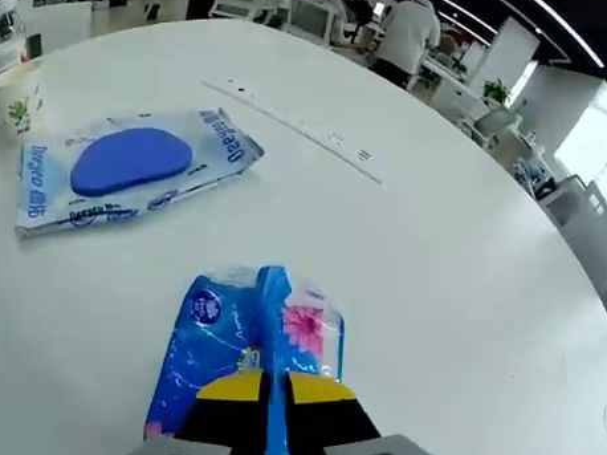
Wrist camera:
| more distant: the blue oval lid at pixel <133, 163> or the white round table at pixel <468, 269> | The white round table. |
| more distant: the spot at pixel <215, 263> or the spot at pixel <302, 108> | The spot at pixel <302, 108>. |
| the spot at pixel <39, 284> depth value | 12.0 centimeters. |
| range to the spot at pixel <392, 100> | 61.9 centimeters. |
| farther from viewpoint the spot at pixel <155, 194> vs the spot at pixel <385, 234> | The spot at pixel <385, 234>. |
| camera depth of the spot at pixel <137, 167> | 19.7 centimeters. |
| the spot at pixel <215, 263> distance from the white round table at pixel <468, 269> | 27.7 centimeters. |
